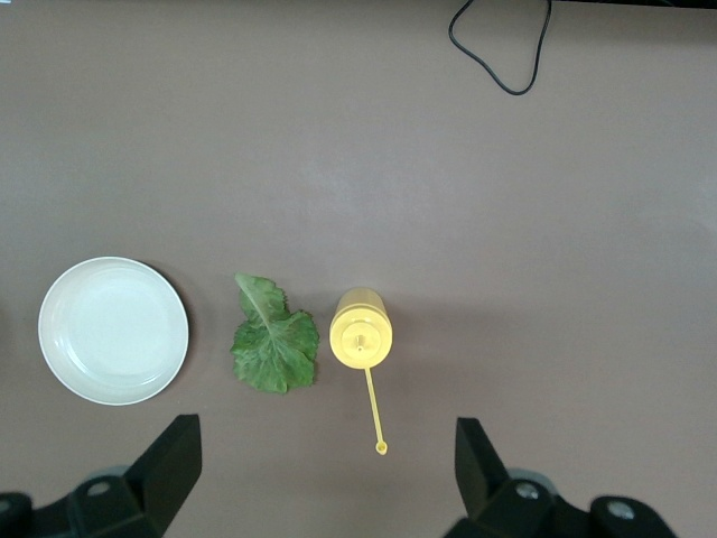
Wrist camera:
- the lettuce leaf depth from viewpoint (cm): 57.2
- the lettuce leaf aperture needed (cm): 11.0
